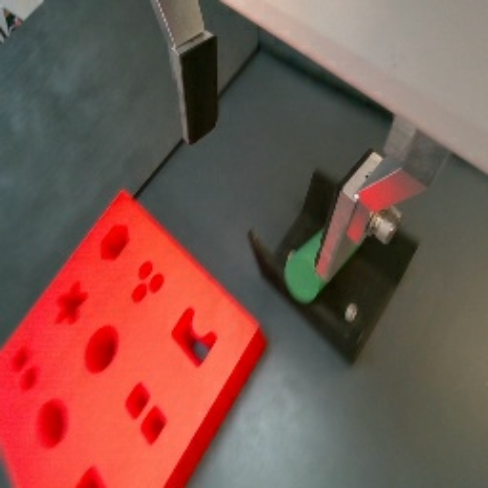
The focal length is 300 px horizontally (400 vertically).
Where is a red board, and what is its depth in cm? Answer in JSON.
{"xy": [124, 372], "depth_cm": 29.2}
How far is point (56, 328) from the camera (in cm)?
33.1
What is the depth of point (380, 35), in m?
0.061
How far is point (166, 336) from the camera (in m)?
0.294
